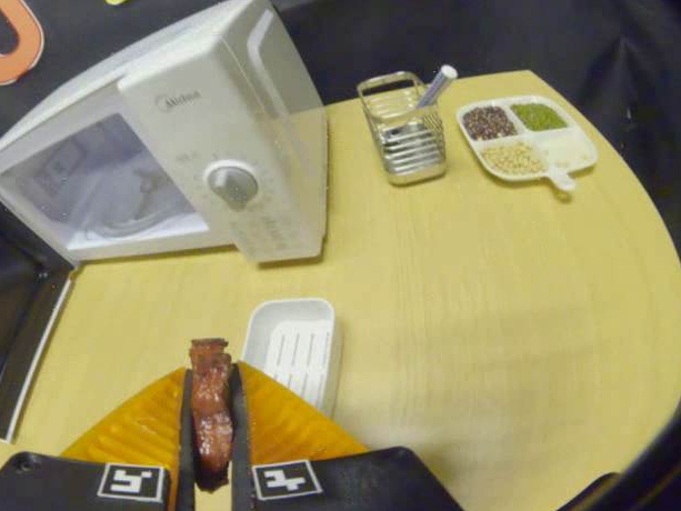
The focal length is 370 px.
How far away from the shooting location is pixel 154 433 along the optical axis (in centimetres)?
8.1

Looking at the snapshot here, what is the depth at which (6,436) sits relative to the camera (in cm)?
22.9

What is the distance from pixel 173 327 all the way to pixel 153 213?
17.4 centimetres

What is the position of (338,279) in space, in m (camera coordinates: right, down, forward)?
(-0.002, 0.025, 0.342)

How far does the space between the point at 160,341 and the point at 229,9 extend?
388mm

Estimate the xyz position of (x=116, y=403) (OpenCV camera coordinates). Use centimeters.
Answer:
(-20.6, 17.8, 27.8)

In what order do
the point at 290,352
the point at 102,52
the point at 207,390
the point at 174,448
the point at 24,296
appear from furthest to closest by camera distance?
1. the point at 102,52
2. the point at 24,296
3. the point at 290,352
4. the point at 207,390
5. the point at 174,448

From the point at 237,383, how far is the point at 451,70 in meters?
0.306

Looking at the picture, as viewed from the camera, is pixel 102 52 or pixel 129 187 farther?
pixel 102 52

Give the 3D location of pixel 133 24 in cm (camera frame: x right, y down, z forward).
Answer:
(-34.7, -51.8, 46.9)

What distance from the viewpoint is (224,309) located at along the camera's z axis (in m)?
0.340

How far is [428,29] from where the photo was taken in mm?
522

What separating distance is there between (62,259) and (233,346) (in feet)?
1.047

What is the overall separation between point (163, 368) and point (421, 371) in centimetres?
23.8

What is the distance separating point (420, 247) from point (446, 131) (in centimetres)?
21.6

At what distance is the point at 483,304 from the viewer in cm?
29.0

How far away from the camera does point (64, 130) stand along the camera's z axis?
9.07 inches

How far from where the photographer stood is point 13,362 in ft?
0.913

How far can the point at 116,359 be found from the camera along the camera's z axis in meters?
0.317

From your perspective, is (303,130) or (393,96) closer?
(303,130)

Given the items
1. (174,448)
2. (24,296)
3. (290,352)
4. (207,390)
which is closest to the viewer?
(174,448)

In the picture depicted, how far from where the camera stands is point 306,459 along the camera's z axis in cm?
8.1
